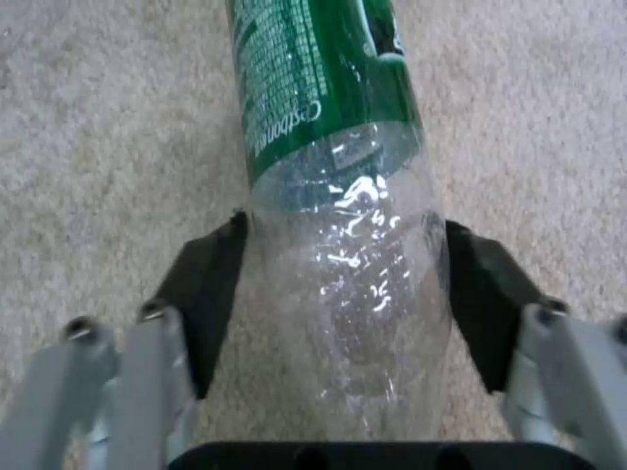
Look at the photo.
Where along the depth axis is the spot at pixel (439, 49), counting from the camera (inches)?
~6.8 in
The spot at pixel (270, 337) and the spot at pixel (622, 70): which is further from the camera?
the spot at pixel (622, 70)
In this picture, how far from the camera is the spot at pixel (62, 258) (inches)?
~4.4 in
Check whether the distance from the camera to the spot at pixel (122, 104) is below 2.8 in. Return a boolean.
false
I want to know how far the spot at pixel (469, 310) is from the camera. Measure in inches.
~4.0 in
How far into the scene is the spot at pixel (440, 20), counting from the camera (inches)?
~7.0 in
